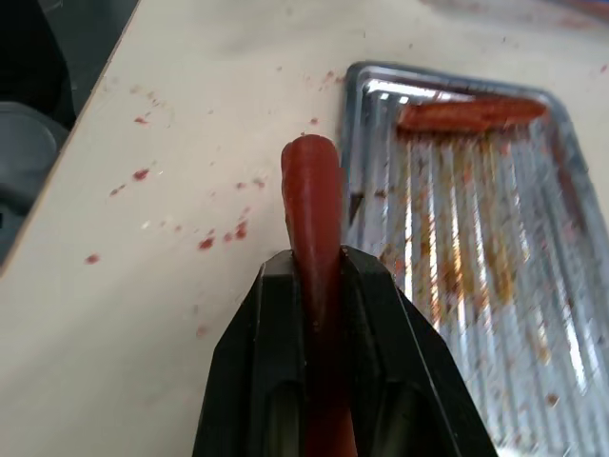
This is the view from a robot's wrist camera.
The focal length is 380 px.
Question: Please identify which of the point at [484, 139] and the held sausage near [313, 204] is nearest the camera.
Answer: held sausage near [313, 204]

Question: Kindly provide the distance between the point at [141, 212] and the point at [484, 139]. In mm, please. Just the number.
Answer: 197

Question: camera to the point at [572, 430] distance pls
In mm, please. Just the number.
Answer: 157

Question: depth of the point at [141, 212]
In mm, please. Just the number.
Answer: 181

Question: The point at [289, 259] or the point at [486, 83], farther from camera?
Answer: point at [486, 83]

